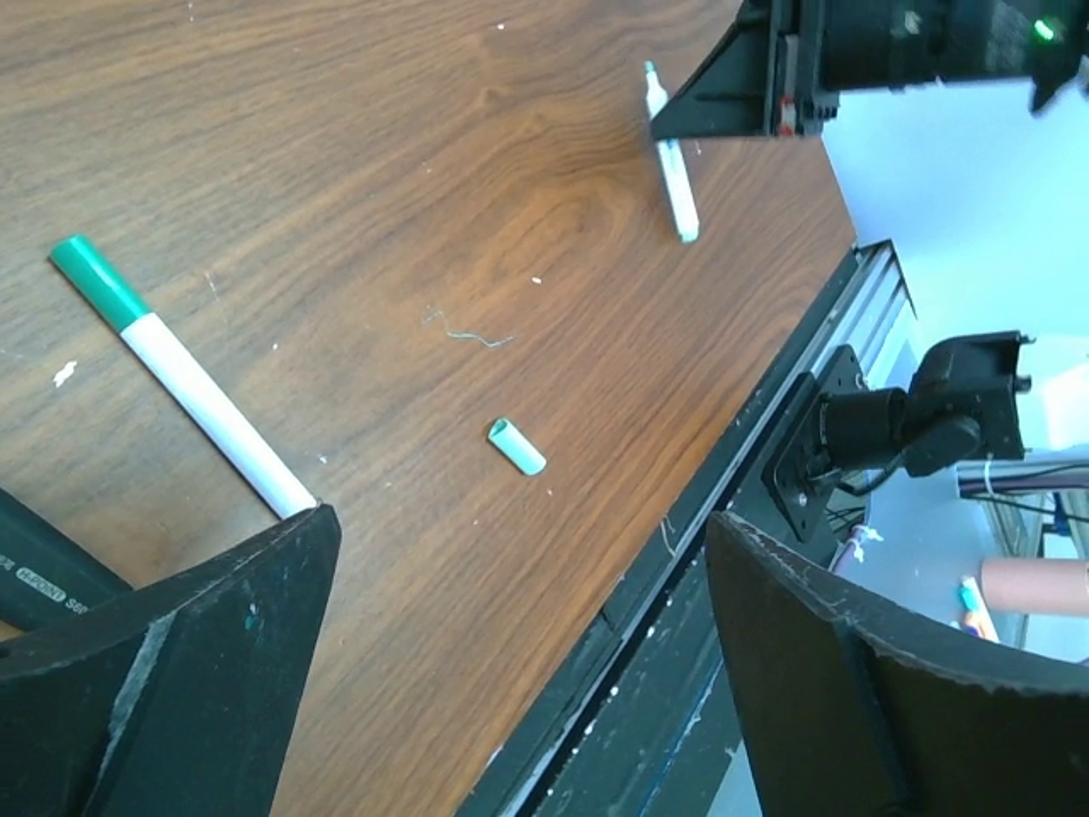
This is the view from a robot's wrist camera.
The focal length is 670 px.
the green cap near column 94, row 279 z distance from camera:
20.6 centimetres.
distance between the green cap near column 94, row 279 and the loose cap near column 516, row 446:
17.9 centimetres.
object width the green cap near column 94, row 279:
1.4 centimetres.
viewer distance to the loose cap near column 516, row 446:
31.9 centimetres.
